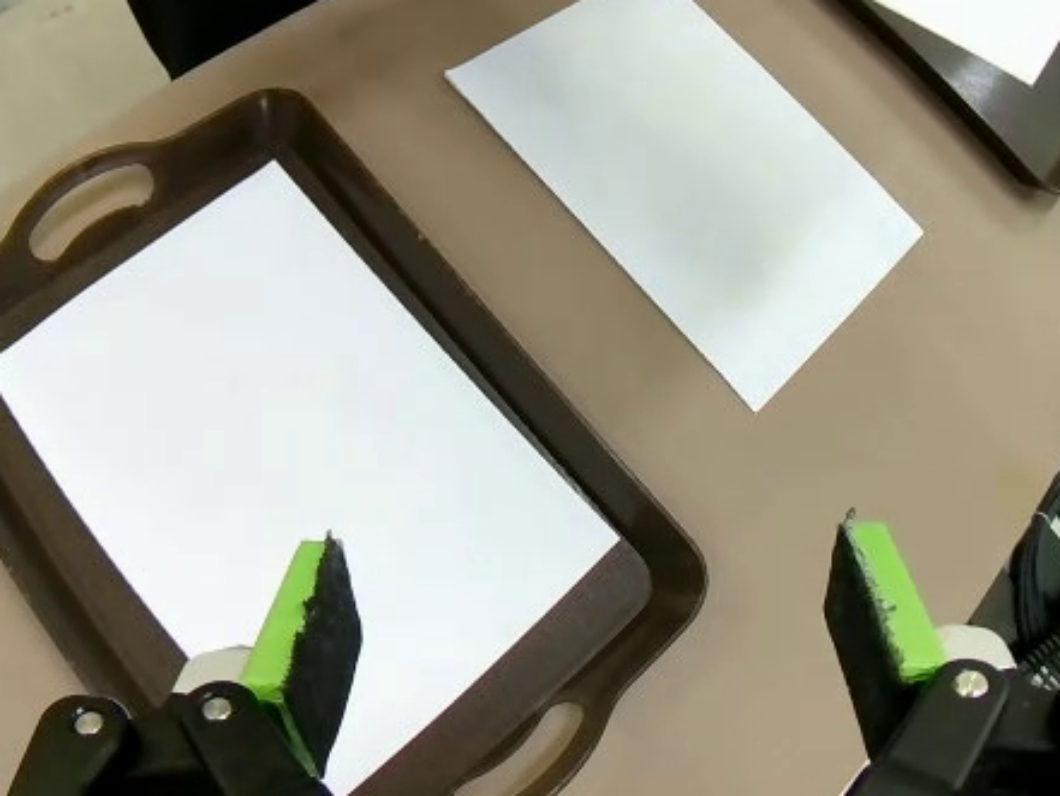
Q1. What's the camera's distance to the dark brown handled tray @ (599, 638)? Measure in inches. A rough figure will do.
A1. roughly 17 in

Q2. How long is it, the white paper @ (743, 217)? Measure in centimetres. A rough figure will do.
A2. roughly 30 cm

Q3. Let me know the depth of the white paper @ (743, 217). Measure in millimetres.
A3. roughly 574 mm

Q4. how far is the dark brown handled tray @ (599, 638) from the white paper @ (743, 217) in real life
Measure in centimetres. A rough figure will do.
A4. roughly 29 cm

